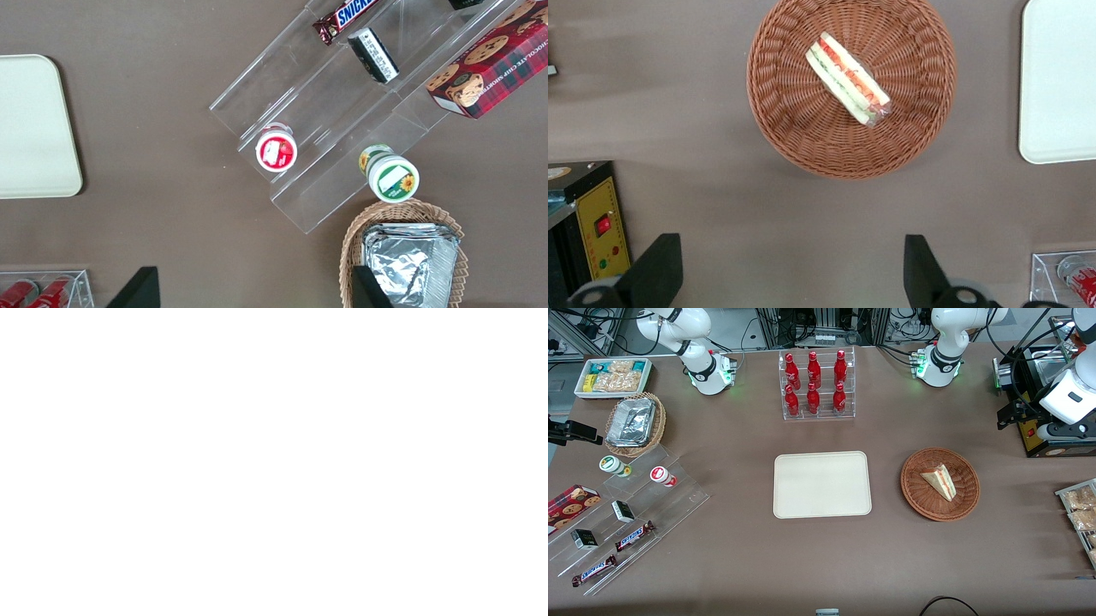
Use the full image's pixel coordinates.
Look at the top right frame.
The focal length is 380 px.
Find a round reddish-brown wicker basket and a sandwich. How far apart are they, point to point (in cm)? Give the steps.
Round reddish-brown wicker basket: pixel (782, 103), depth ~ 58.2 cm
Sandwich: pixel (846, 78), depth ~ 49.4 cm
Offset across the image ~ 9.8 cm
Depth offset = 58.2 - 49.4 = 8.8 cm
Distance = sqrt(offset across the image**2 + depth offset**2) = sqrt(9.8**2 + 8.8**2) = 13.2 cm
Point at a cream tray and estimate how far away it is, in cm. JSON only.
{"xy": [1081, 75], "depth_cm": 57.8}
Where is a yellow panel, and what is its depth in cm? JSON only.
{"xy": [582, 226], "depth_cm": 53.1}
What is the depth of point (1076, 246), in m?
0.65
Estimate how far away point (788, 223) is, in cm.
64.2
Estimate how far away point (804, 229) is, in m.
0.65
